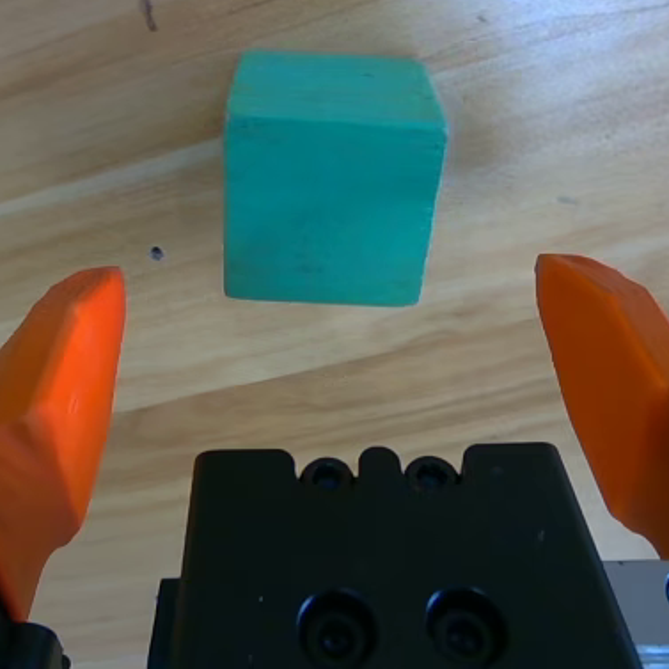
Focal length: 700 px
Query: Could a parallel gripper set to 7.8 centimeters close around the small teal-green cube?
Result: yes
